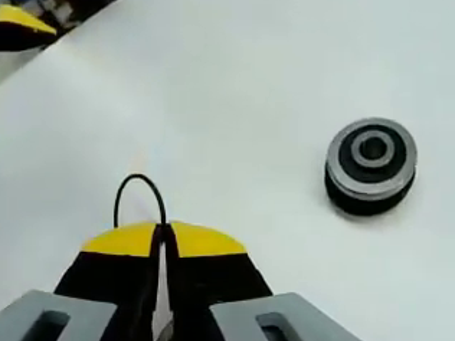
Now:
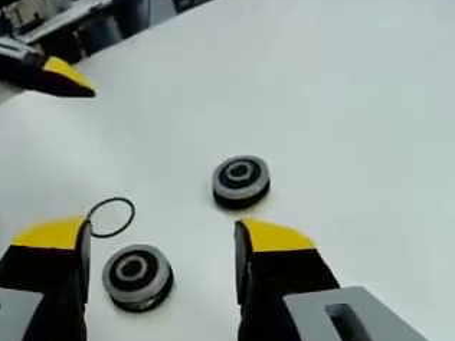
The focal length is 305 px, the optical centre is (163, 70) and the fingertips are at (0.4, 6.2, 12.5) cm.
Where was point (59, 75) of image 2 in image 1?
[11, 24]
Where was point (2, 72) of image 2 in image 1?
out of view
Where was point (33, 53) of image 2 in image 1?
out of view
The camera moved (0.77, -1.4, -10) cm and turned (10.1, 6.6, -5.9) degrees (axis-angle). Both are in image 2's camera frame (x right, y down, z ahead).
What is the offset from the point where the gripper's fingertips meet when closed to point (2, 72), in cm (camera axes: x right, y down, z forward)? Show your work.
In image 1: out of view, so can't triangulate
Depth by eye ≈ 23.2 cm
Right of the camera ≈ -13.6 cm
Down from the camera ≈ 0.2 cm
From the fingertips = (right, down, depth) − fingertips = (-13.6, 0.2, 23.2) − (0.4, 6.2, 12.5) = (-14.0, -6.0, 10.7) cm
If I closed now, would that point be between the fingertips? no
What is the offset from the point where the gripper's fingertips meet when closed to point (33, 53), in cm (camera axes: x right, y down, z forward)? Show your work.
In image 1: out of view, so can't triangulate
Depth by eye ≈ 24.3 cm
Right of the camera ≈ -11.0 cm
Down from the camera ≈ -1.4 cm
From the fingertips = (right, down, depth) − fingertips = (-11.0, -1.4, 24.3) − (0.4, 6.2, 12.5) = (-11.4, -7.6, 11.8) cm
If I closed now, would that point be between the fingertips? no
